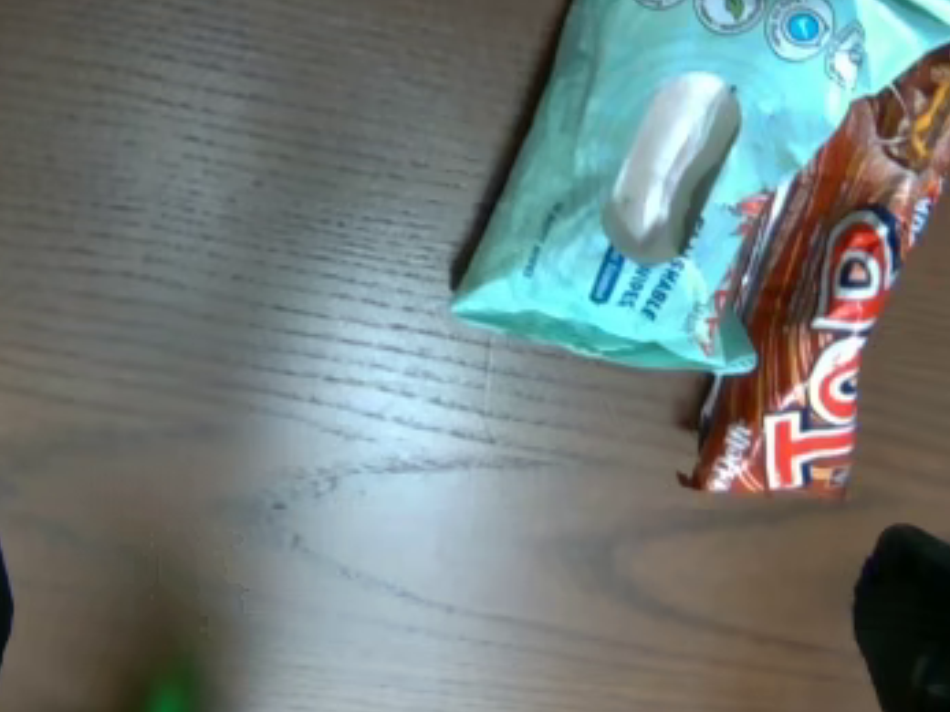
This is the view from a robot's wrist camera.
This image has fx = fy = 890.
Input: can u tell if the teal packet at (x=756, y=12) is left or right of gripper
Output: Right
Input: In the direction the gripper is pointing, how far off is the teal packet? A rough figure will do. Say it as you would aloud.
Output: One hundred twelve millimetres
